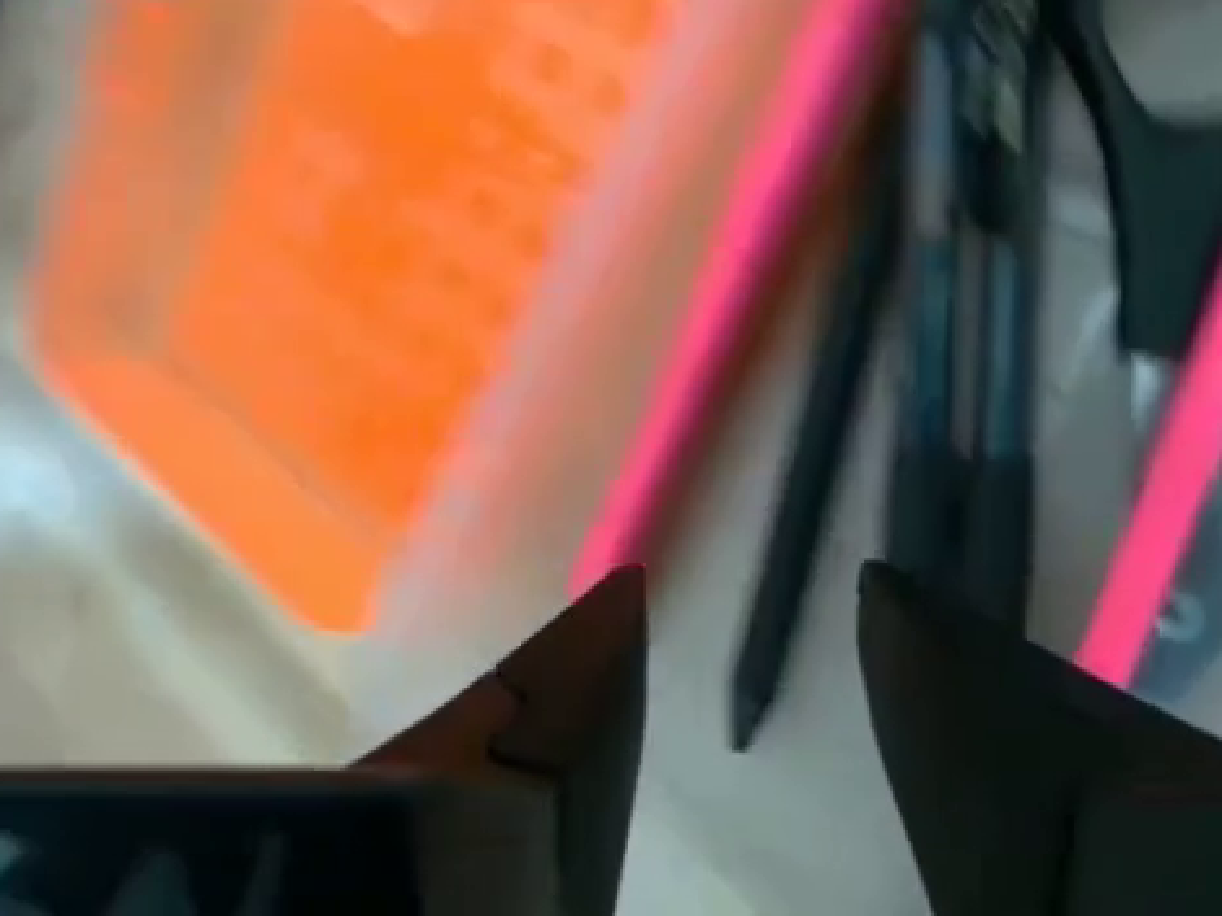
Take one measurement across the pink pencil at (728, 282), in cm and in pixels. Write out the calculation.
True size ≈ 1.2 cm
Opposite edges: (700, 270), (762, 298)
Size in pixels = √((762 − 700)² + (298 − 270)²) = 68 px
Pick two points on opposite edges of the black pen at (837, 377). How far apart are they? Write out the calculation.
True size ≈ 10.8 cm
Opposite edges: (739, 749), (902, 135)
Size in pixels = √((902 − 739)² + (749 − 135)²) = 635 px
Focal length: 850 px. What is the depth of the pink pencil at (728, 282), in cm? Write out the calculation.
Depth = focal length × true size / size in pixels = 850 × 1.2 / 68 = 15.0 cm
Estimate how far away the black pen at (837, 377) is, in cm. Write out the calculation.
Depth = focal length × true size / size in pixels = 850 × 10.8 / 635 = 14.5 cm
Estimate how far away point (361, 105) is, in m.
0.200
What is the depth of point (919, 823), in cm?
8.6
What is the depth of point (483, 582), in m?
0.187
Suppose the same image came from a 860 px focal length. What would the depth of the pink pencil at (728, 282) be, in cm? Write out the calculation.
Depth = focal length × true size / size in pixels = 860 × 1.2 / 68 = 15.2 cm
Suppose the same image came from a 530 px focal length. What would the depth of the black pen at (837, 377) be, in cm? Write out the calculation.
Depth = focal length × true size / size in pixels = 530 × 10.8 / 635 = 9.0 cm
